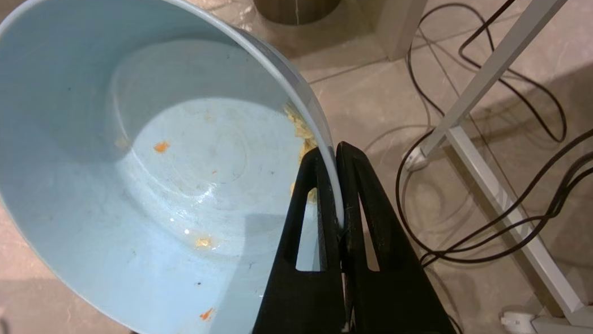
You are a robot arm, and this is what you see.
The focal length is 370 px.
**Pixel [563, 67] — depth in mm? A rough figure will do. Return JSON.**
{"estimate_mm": 795}

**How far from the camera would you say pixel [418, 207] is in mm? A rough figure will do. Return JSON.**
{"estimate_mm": 697}

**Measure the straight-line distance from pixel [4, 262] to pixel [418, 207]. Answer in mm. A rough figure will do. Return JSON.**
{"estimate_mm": 796}

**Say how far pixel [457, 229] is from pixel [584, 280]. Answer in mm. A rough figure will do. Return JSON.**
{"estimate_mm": 255}

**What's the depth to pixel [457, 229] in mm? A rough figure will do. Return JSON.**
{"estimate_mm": 680}

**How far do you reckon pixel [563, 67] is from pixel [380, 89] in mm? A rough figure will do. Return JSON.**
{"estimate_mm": 416}

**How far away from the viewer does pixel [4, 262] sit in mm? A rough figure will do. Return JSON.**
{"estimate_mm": 699}

